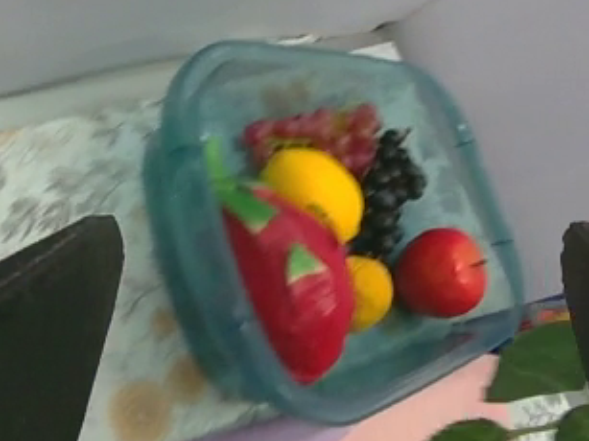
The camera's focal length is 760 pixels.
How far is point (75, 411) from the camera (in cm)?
12.6
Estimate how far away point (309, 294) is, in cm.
43.7
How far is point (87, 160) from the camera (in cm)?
46.7
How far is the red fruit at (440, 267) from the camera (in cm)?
63.9
